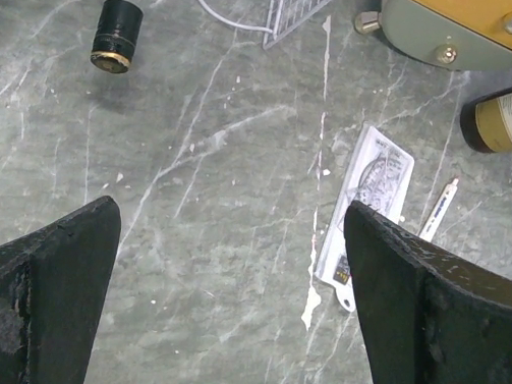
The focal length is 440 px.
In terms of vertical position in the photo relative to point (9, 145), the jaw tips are further down.
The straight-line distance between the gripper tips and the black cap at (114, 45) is 20.3 centimetres.
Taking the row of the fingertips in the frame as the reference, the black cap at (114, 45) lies above it.
